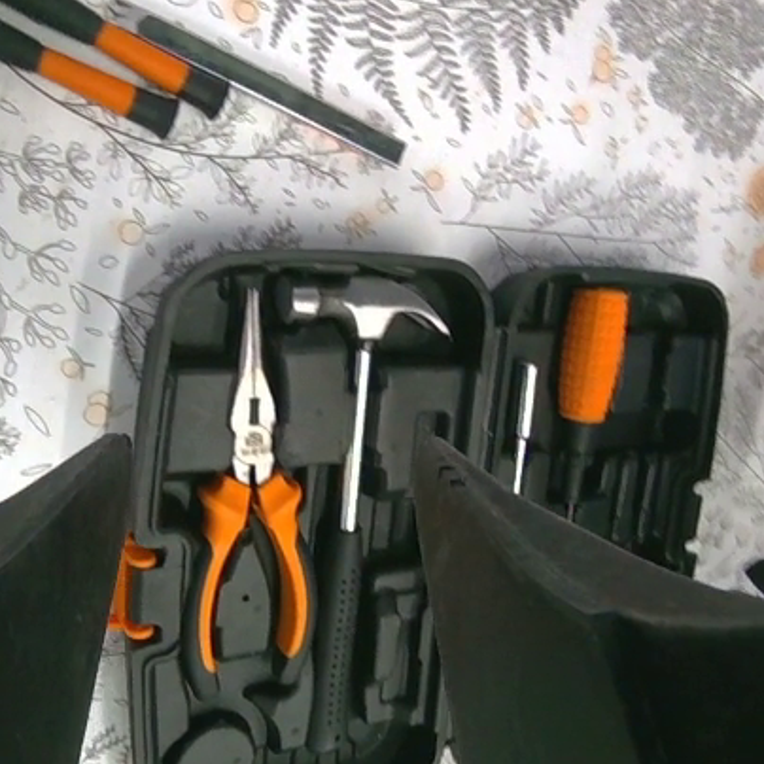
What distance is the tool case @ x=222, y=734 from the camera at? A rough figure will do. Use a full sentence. The range from the camera to the tool case @ x=222, y=734 is 30 cm.
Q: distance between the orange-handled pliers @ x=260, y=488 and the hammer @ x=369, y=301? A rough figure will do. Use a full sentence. A string stretched from the orange-handled pliers @ x=260, y=488 to the hammer @ x=369, y=301 would measure 8 cm.
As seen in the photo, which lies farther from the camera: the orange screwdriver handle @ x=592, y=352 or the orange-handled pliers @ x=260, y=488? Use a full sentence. Given the orange screwdriver handle @ x=592, y=352 and the orange-handled pliers @ x=260, y=488, the farther one from the lens is the orange screwdriver handle.
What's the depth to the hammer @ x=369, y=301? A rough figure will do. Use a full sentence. The distance between the lens and the hammer @ x=369, y=301 is 29 cm.
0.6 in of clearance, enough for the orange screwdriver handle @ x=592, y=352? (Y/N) N
